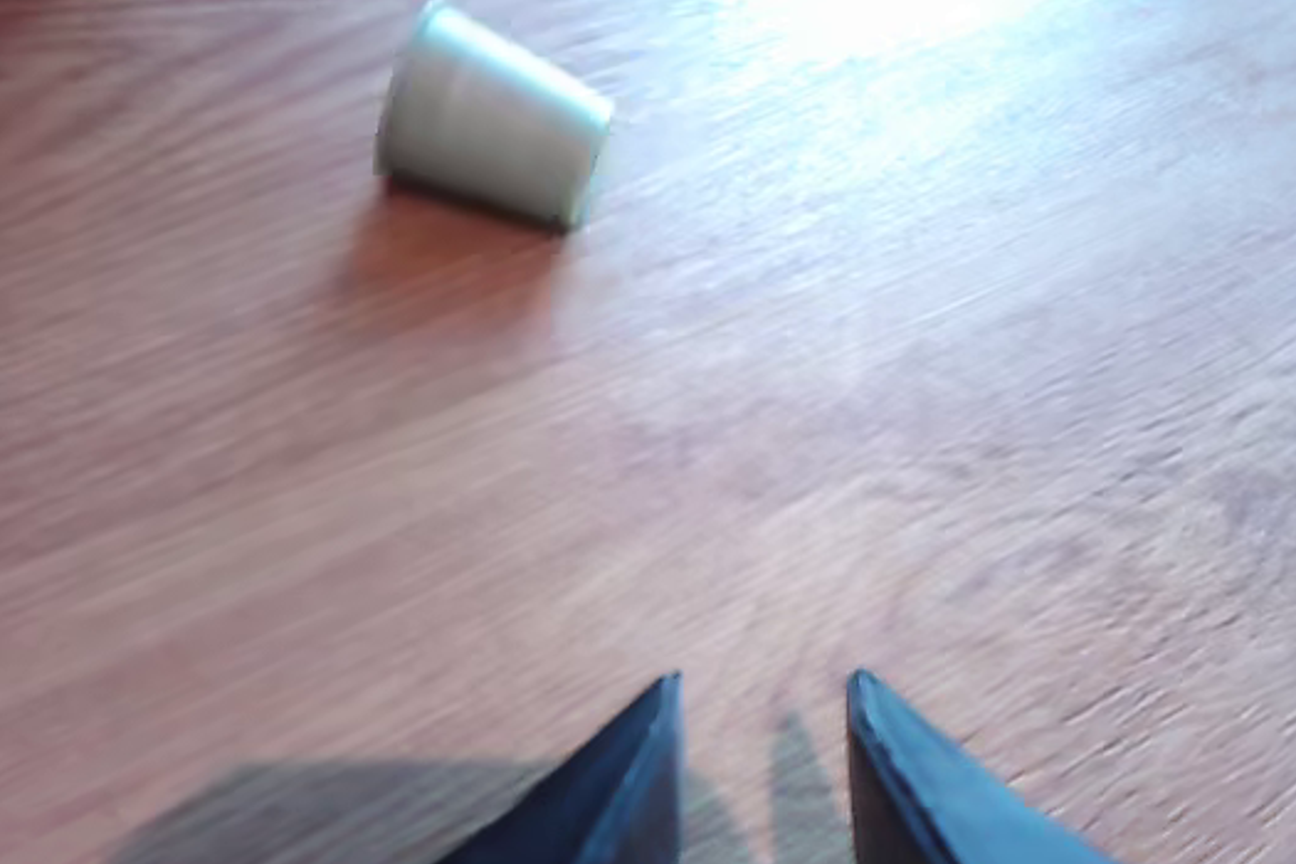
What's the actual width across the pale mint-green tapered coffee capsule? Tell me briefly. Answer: Something like 1.5 inches.
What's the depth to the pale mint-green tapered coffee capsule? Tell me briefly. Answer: Approximately 8.1 inches.
